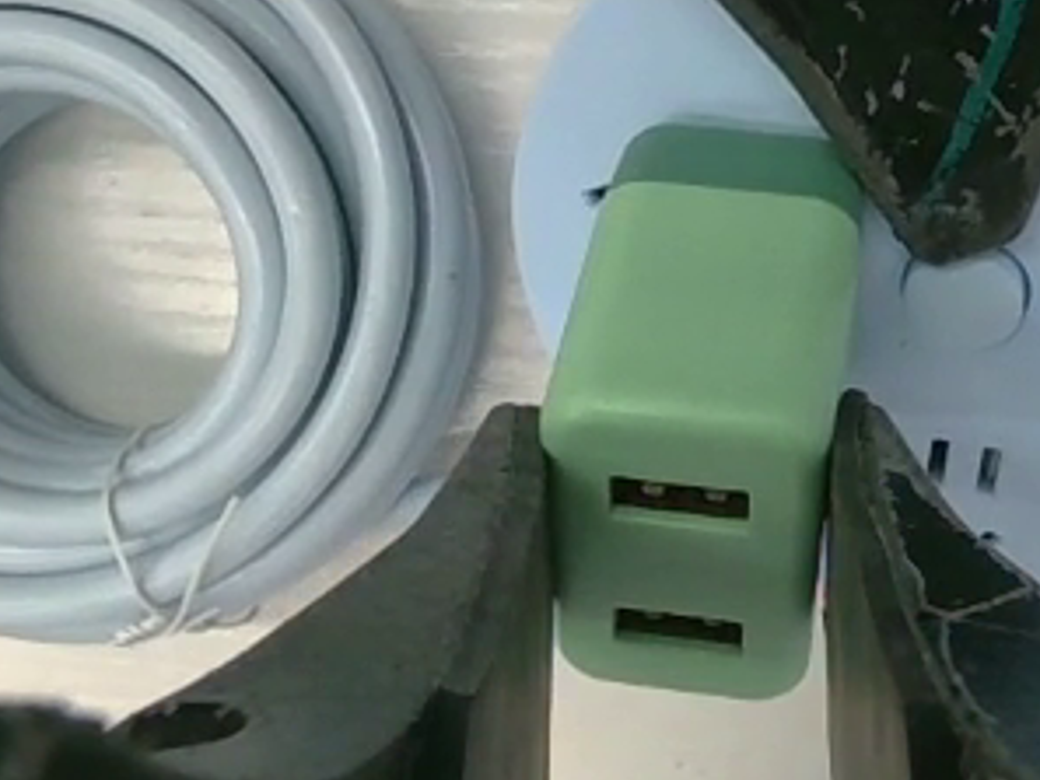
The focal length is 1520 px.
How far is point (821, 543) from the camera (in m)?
0.135
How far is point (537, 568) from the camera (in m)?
0.100
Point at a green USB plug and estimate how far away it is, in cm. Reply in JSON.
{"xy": [702, 351], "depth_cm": 13.5}
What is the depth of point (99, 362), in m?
0.238
